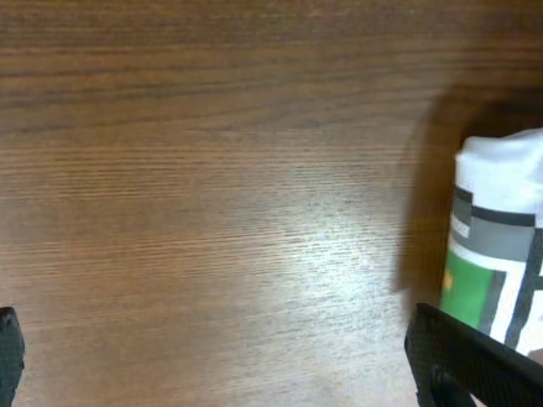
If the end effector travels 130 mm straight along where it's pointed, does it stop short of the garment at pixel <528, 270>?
nope
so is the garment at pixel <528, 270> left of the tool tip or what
nope
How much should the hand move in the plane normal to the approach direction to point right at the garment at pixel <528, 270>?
right 157 mm, down 55 mm
